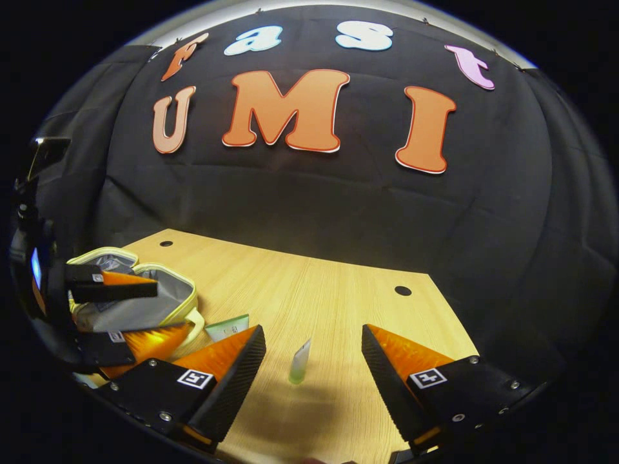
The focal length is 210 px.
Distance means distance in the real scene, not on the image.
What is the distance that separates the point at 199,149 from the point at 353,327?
0.744 meters

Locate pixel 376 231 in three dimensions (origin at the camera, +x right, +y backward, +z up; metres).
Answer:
(0.202, -0.615, 0.005)

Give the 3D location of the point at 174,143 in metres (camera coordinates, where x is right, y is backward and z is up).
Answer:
(-0.483, -0.595, 0.382)

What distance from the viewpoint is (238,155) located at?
1.927ft

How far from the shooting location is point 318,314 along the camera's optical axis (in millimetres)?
434

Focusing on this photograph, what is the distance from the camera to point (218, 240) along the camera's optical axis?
756mm

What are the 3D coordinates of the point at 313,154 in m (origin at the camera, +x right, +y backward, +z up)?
(0.012, -0.545, 0.241)

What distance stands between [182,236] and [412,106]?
3.048 feet

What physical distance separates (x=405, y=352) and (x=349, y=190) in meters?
0.527

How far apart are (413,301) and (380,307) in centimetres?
12.0

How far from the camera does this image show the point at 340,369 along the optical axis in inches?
11.33

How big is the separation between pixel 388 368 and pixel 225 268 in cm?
56.8

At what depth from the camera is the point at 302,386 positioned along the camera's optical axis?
24.4cm

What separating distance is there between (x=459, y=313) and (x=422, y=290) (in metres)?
0.357

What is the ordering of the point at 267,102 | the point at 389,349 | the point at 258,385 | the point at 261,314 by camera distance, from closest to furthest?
the point at 389,349 < the point at 258,385 < the point at 261,314 < the point at 267,102

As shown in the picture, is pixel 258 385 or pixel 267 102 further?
pixel 267 102

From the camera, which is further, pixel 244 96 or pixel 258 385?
pixel 244 96

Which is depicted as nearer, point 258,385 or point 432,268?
point 258,385

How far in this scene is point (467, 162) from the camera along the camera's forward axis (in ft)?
1.489

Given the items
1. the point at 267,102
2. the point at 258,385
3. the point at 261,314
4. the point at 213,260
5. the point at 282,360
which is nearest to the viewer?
the point at 258,385

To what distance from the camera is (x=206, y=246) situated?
2.261ft

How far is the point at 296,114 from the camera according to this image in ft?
1.630

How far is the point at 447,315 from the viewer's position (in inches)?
17.84
